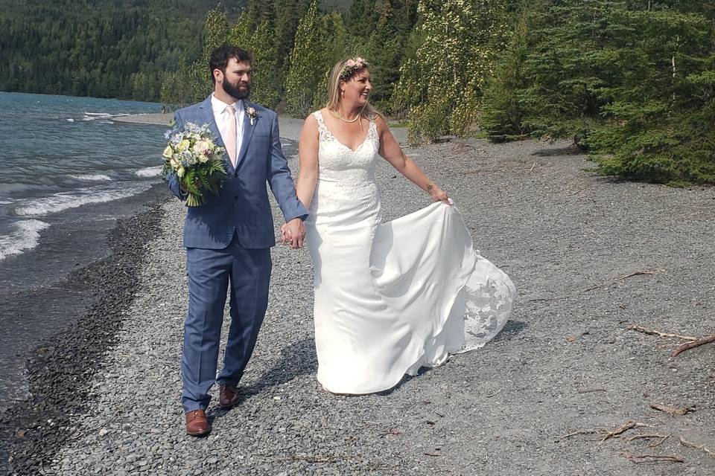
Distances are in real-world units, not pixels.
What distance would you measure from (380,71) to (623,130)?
147 feet

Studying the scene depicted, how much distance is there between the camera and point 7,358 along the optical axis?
7.64 metres

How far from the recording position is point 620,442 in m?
4.40

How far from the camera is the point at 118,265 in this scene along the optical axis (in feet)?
39.4

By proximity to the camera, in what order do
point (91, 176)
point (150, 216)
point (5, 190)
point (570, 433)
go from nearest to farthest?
point (570, 433)
point (150, 216)
point (5, 190)
point (91, 176)

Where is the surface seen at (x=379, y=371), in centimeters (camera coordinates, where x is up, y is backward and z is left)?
(-105, -558, -17)

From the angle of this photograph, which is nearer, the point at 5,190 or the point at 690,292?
the point at 690,292

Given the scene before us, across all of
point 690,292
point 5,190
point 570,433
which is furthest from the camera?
point 5,190

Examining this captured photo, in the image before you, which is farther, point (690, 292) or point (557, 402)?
point (690, 292)

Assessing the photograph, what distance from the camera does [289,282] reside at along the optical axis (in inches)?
382

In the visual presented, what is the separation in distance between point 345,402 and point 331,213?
146 cm

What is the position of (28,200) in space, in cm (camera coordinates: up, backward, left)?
(104, -1956, 908)

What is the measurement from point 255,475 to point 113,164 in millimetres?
28582

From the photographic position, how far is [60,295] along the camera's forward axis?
1030cm

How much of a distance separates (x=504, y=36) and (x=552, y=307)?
2938cm

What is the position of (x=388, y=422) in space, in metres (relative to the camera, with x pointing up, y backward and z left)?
(-1.32, -5.05, -0.22)

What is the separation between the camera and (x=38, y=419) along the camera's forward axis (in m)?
5.93

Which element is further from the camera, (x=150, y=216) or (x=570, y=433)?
(x=150, y=216)

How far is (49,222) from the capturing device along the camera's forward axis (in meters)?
16.0

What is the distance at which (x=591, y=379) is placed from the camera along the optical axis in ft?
17.9

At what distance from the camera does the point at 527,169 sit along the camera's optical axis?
19.6 meters

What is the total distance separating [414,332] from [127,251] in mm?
8738

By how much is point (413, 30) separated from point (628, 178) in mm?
47975
